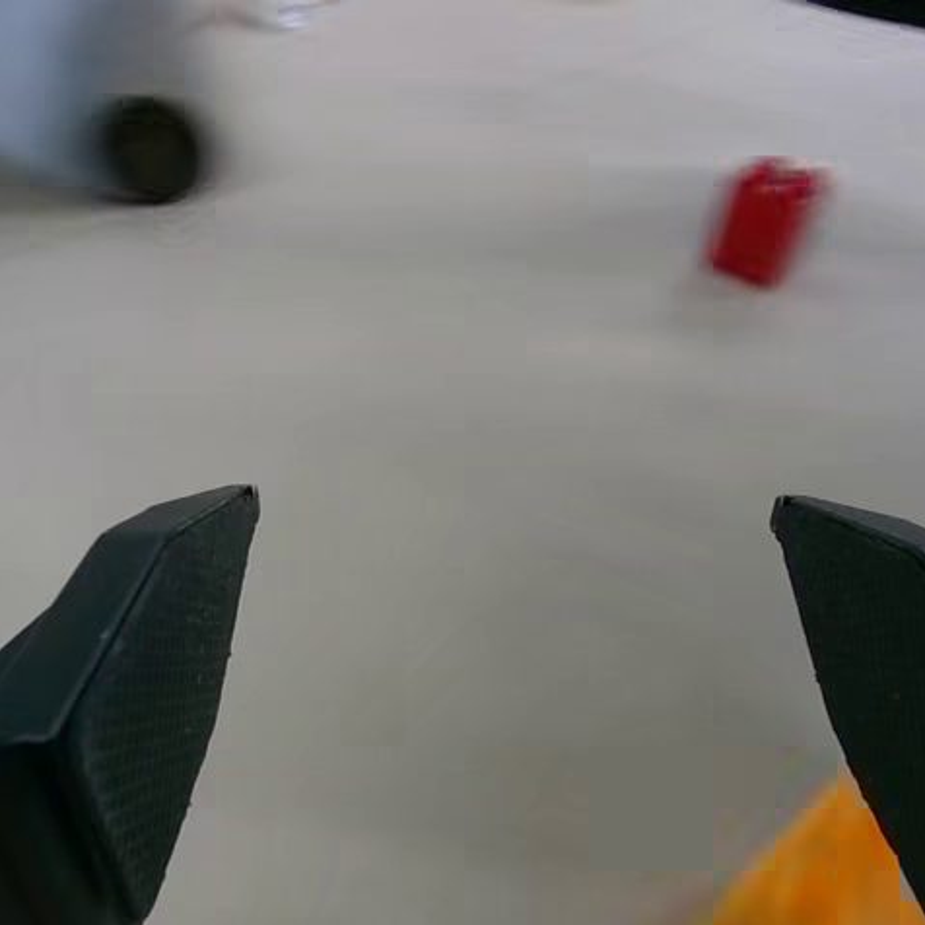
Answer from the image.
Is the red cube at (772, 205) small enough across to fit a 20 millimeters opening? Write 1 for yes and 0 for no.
0

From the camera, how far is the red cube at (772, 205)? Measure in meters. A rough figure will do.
0.28

